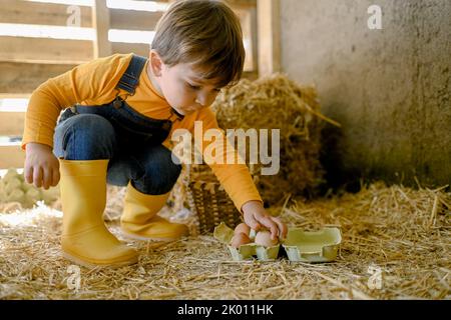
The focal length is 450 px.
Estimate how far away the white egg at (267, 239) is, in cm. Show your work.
Edge pixels: (254, 237), (278, 243)
Real size ≈ 7.2 cm
Size in the image = √((278 - 254)² + (243 - 237)²) = 25 px
Distance = focal length · real size / size in the image = 450 · 7.2 / 25 = 129.6 cm
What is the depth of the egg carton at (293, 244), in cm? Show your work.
Edge pixels: (213, 236), (341, 240)
Real size ≈ 38.0 cm
Size in the image = √((341 - 213)² + (240 - 236)²) = 128 px
Distance = focal length · real size / size in the image = 450 · 38.0 / 128 = 133.6 cm
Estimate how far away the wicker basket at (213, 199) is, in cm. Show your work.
Edge pixels: (190, 165), (211, 233)
Real size ≈ 27.3 cm
Size in the image = √((211 - 190)² + (233 - 165)²) = 71 px
Distance = focal length · real size / size in the image = 450 · 27.3 / 71 = 173.0 cm
